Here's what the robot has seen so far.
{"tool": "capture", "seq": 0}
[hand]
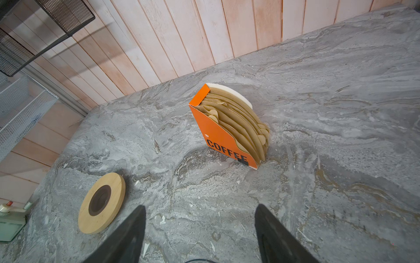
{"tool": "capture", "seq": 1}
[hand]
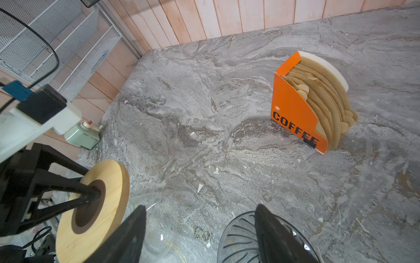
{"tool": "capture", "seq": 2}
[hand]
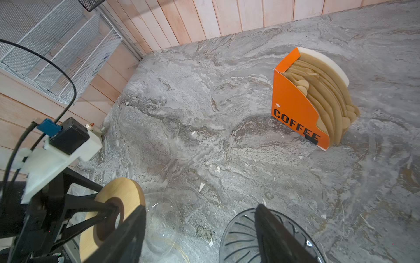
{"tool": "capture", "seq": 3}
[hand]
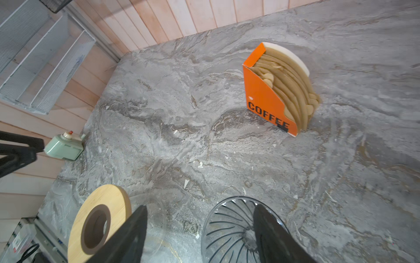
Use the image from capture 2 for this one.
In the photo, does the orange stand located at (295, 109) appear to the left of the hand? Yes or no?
No

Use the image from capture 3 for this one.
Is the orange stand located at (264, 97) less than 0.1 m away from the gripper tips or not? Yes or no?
No

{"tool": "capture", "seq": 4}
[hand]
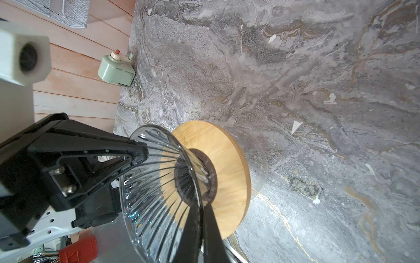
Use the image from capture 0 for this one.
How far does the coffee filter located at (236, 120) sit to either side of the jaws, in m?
Right by 0.062 m

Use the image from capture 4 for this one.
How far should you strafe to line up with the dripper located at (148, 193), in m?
Left by 0.055 m

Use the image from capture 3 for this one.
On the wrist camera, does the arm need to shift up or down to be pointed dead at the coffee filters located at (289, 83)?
Up

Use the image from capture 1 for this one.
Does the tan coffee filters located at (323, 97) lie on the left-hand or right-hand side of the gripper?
Right

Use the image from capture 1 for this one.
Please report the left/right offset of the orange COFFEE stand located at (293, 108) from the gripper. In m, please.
Right by 0.156 m

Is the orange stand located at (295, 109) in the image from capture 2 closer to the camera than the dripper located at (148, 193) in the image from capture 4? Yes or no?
No

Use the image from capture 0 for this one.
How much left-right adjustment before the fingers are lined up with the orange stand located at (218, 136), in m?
Right by 0.034 m

